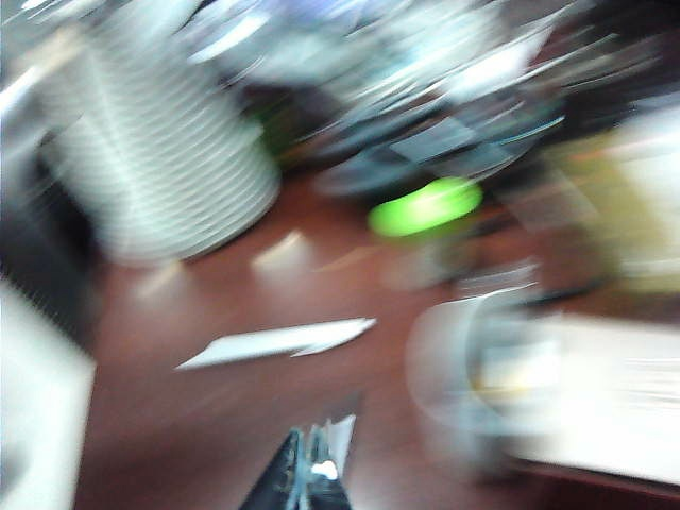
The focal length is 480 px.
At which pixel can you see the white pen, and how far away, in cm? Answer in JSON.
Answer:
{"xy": [277, 340], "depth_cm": 43.6}

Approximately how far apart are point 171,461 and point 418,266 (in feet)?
0.898

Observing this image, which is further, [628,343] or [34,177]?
[34,177]

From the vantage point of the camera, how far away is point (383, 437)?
14.17 inches

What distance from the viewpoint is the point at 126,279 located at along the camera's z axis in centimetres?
52.0

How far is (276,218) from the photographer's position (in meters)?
0.564

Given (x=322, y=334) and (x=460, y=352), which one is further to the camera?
(x=322, y=334)

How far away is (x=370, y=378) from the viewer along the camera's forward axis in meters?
0.397

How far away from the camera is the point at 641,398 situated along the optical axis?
262 mm

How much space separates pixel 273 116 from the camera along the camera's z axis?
651mm

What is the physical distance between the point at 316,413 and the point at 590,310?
8.76 inches

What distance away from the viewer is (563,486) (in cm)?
27.8

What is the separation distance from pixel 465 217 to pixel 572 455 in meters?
0.296

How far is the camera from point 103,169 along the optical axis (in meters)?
0.482

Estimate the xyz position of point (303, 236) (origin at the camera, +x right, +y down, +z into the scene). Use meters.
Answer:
(-0.047, -0.019, 0.535)

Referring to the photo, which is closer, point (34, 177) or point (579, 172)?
point (579, 172)

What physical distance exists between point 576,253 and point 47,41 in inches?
18.95

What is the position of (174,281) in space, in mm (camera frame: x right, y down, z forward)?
(-180, 29, 509)
